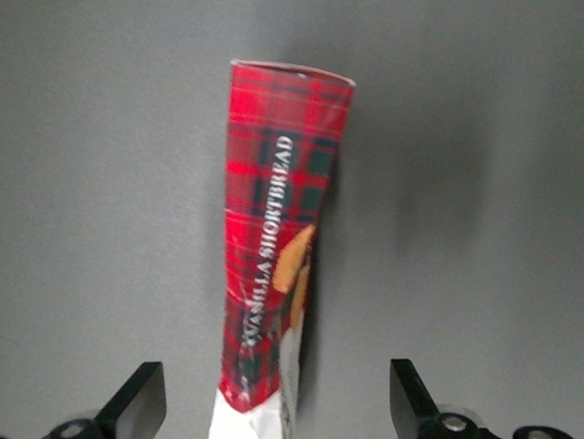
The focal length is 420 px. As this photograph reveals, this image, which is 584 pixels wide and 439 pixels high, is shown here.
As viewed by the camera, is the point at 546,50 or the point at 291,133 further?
the point at 546,50

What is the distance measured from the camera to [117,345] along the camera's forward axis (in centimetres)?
25.9

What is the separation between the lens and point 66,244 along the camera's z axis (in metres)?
0.247

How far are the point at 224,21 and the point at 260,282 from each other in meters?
0.144

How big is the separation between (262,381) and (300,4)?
187 mm

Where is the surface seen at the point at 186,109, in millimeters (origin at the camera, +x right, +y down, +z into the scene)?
(-58, -60, 231)

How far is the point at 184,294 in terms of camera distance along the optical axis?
25.2 centimetres

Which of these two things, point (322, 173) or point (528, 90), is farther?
point (528, 90)

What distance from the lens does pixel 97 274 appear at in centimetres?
25.1

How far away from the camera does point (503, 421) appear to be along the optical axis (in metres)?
0.265

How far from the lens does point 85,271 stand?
0.250 metres

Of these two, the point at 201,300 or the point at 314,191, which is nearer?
the point at 314,191

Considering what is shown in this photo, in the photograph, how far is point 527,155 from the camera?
232 mm

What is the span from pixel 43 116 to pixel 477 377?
303 mm

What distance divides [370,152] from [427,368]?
0.142 meters

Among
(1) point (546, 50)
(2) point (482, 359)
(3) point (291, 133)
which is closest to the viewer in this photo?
(3) point (291, 133)

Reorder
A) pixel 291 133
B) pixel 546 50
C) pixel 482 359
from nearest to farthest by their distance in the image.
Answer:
pixel 291 133
pixel 546 50
pixel 482 359

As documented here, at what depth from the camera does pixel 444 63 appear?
0.224 m

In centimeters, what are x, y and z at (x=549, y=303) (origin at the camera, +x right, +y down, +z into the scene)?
(15.9, 5.2, 24.9)

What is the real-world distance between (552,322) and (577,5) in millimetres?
181

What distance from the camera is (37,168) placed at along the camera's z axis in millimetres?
239

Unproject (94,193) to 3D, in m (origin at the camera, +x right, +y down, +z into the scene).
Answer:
(-0.113, -0.015, 0.241)

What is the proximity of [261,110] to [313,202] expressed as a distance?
1.56 inches
